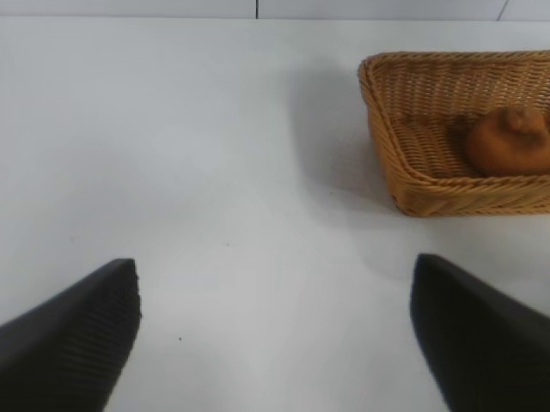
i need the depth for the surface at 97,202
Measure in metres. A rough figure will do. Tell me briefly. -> Roughly 0.45 meters from the viewpoint.
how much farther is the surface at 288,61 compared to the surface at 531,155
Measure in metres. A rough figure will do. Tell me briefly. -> The gap is 0.17 meters.
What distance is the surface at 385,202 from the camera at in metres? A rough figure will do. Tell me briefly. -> I'd estimate 0.47 meters.
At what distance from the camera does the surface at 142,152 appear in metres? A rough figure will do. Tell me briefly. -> 0.49 meters, roughly.
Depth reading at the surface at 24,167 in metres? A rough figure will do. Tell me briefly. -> The camera is 0.47 meters from the surface at 24,167.
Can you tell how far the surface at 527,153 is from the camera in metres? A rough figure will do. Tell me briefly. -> The surface at 527,153 sits about 0.44 meters away.
